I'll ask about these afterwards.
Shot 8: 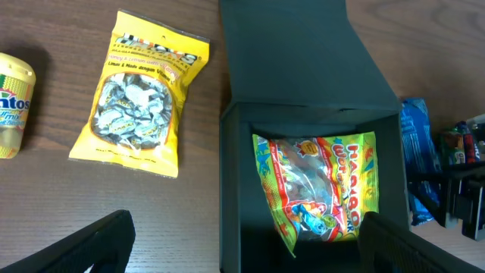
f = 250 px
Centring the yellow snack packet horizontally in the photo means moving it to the right.
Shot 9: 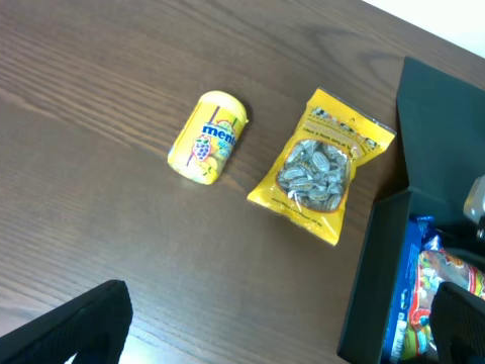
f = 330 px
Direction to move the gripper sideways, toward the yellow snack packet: right.
